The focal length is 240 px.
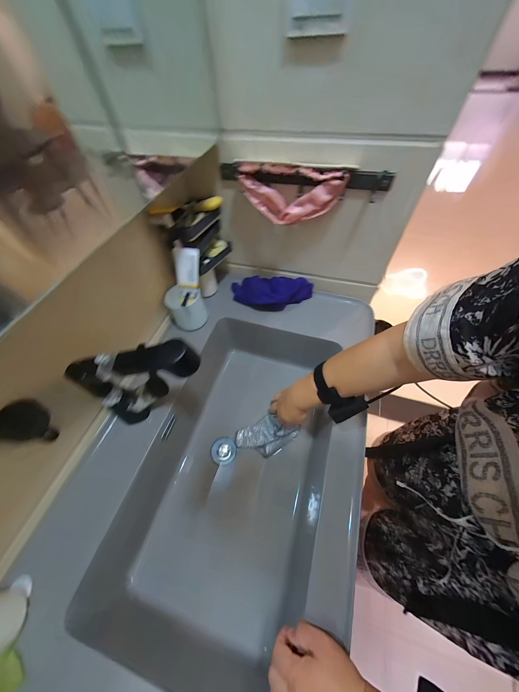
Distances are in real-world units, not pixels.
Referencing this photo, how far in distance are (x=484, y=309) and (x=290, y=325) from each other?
1.558 ft

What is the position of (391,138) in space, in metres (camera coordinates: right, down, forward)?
(0.214, -0.338, 0.387)

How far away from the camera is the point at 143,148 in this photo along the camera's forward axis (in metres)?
0.525

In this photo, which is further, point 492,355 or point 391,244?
point 391,244

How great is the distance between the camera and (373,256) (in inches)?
22.42

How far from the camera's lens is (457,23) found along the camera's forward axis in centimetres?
34.3

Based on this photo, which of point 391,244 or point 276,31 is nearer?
point 276,31

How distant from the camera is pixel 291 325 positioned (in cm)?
68.2

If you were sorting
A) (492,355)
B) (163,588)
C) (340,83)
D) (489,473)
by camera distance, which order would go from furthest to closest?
(163,588) > (340,83) > (489,473) > (492,355)

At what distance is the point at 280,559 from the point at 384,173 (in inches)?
33.51

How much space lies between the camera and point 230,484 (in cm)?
69.5

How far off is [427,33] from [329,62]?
13.8 centimetres

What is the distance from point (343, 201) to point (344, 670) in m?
0.690

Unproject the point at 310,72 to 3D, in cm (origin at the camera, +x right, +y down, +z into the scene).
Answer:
(8.3, -45.0, 39.0)

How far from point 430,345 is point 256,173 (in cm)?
44.1

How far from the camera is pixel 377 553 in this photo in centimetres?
47.9

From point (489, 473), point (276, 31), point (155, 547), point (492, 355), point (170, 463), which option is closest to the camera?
point (492, 355)

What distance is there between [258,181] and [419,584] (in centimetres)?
78.8

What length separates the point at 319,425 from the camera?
0.576 m

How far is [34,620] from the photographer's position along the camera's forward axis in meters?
0.345

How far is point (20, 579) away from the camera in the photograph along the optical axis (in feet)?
1.140

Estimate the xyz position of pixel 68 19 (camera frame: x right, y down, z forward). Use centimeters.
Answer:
(-30.2, -51.5, 37.5)

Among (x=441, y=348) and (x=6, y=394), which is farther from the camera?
(x=6, y=394)
